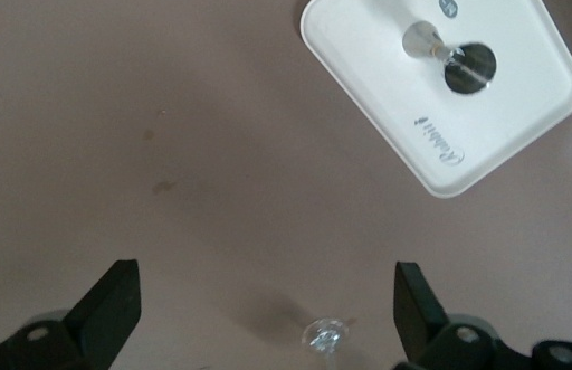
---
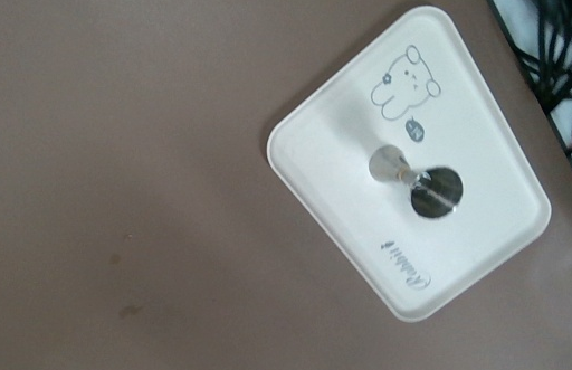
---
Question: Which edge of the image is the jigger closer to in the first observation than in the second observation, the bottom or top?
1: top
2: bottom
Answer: 1

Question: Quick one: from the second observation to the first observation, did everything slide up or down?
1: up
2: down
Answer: 1

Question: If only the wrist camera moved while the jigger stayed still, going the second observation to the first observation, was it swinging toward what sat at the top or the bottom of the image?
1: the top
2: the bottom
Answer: 2

